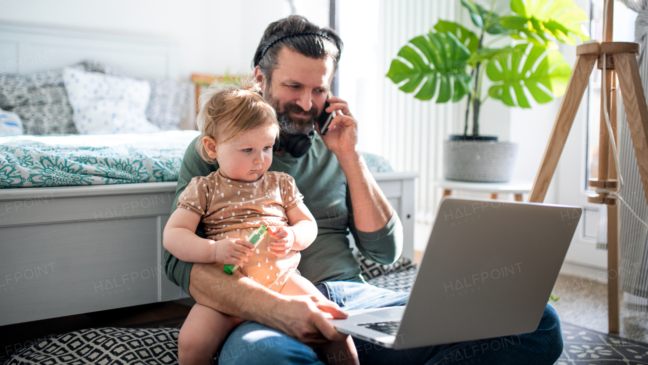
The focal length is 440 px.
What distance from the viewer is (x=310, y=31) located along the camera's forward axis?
120cm

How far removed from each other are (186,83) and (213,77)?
21cm

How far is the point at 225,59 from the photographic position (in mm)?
3611

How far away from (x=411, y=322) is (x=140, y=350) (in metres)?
0.72

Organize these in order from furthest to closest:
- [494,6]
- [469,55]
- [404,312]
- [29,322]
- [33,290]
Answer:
[494,6] → [469,55] → [29,322] → [33,290] → [404,312]

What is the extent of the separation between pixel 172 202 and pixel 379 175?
746 millimetres

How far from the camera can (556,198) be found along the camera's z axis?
259 centimetres

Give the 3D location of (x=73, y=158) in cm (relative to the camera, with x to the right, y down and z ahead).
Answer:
(-65, -6, 115)

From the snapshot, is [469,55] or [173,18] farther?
[173,18]

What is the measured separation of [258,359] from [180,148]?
0.86 m

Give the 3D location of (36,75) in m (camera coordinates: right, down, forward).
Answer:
(-1.61, -0.60, 2.49)

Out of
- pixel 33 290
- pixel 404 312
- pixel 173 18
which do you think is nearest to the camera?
pixel 404 312

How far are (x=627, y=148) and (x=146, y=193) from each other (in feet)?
5.77

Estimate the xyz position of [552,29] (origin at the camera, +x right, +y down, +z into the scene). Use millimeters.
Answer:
(1000, -670, 1948)

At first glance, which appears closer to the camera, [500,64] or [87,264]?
[87,264]

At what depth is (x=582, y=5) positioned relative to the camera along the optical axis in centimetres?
236

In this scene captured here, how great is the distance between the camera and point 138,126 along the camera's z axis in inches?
101

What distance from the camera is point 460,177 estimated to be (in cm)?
222

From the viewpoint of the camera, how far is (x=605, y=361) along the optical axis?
131 centimetres

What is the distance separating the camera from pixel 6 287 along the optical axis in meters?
1.03

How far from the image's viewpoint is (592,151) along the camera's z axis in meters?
2.45

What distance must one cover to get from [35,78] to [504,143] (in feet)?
8.25

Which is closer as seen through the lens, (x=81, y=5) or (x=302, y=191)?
(x=302, y=191)
